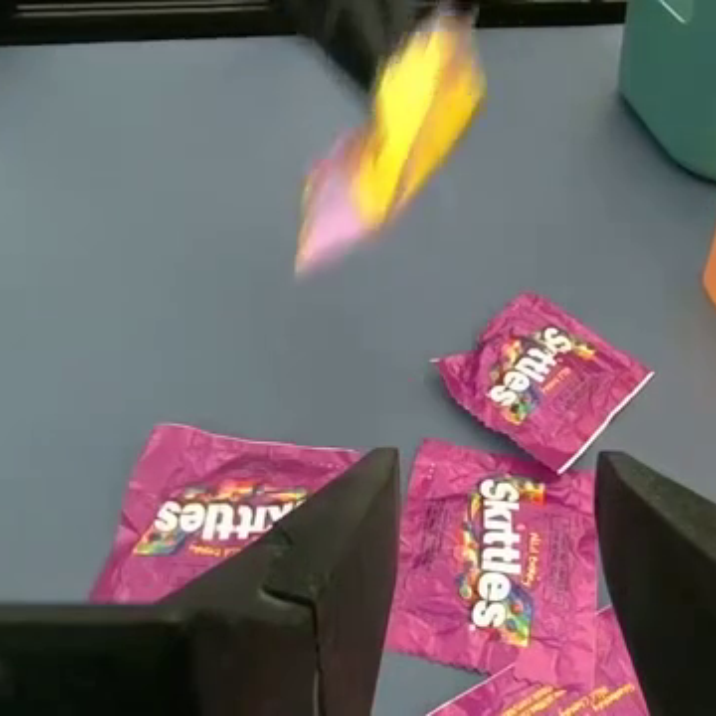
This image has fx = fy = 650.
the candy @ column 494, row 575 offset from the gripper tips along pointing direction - 3 inches
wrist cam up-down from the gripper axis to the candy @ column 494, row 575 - down by 4 inches
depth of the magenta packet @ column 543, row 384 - 11 inches
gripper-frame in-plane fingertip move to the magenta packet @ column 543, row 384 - right by 1 inch, then down by 2 inches
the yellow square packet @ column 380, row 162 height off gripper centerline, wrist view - up by 2 inches
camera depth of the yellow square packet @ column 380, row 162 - 7 inches
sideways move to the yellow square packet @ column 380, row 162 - left by 1 inch
